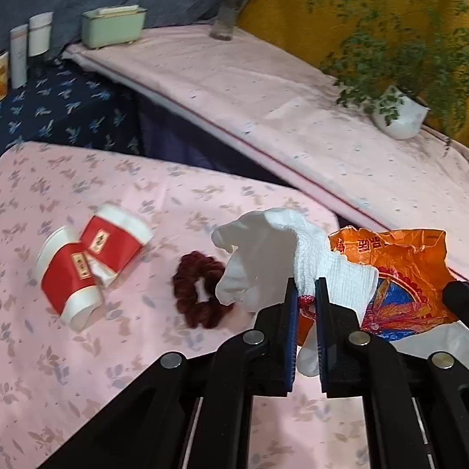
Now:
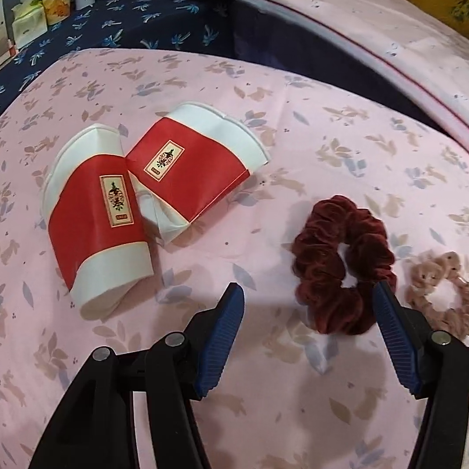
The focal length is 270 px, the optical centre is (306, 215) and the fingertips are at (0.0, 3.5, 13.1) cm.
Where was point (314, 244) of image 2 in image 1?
[180, 279]
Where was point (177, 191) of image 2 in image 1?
[108, 258]
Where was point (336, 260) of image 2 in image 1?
[192, 287]
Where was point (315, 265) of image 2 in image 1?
[181, 290]
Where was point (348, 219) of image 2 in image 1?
[198, 264]
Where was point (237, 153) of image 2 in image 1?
[136, 235]
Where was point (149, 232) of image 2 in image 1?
[97, 281]
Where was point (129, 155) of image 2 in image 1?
[81, 240]
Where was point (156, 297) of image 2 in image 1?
[105, 316]
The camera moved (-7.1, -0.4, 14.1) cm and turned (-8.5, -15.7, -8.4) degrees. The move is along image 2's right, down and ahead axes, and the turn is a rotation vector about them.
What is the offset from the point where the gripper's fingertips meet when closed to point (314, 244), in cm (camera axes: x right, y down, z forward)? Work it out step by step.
In image 1: (180, 279)
Lens distortion: too large to triangulate
Depth by eye ≈ 16.3 cm
Right of the camera = (x - centre x) × depth / focal length = (314 - 306) × 16.3 / 270 = 0.5 cm
Down from the camera = (y - centre y) × depth / focal length = (244 - 215) × 16.3 / 270 = 1.8 cm
Offset = (right, down, depth) - fingertips = (0.5, 1.8, 16.3) - (0.0, 3.5, 13.1) = (0.5, -1.7, 3.2) cm
Would the fingertips close on that exact spot? no
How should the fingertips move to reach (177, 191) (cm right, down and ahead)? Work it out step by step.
In image 1: (108, 258)
Lens distortion: too large to triangulate
Depth by eye ≈ 14.7 cm
Right of the camera ≈ -7.7 cm
Down from the camera ≈ -1.4 cm
Offset = (right, down, depth) - fingertips = (-7.7, -1.4, 14.7) - (0.0, 3.5, 13.1) = (-7.7, -4.9, 1.6) cm
Would the fingertips close on that exact spot? no
